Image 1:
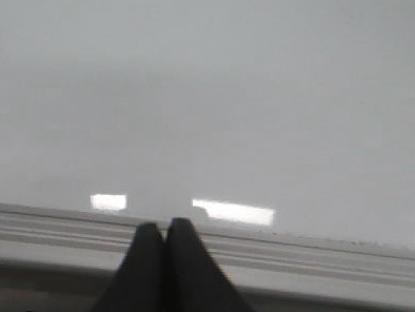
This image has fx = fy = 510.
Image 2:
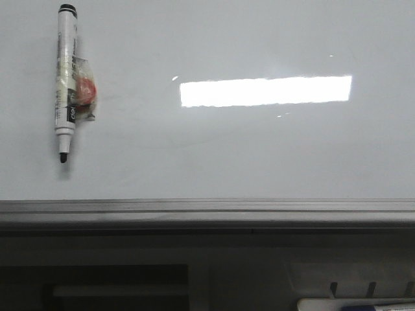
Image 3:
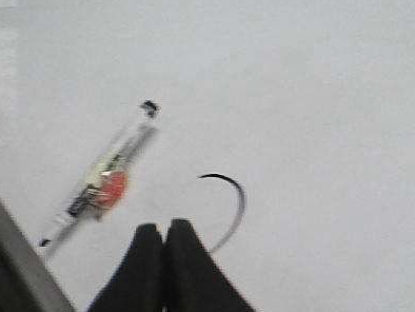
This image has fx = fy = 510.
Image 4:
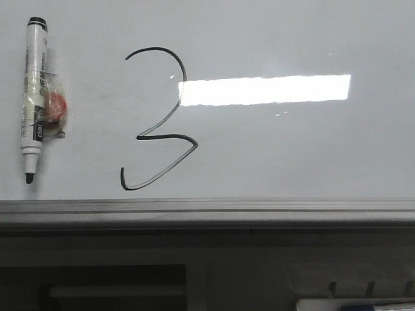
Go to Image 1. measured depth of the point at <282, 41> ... 7.7 inches
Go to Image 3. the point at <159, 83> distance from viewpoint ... 18.2 inches
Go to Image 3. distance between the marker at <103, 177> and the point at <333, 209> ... 6.8 inches
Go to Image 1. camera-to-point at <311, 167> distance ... 8.1 inches
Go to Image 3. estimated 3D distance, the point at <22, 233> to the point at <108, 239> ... 3.7 inches
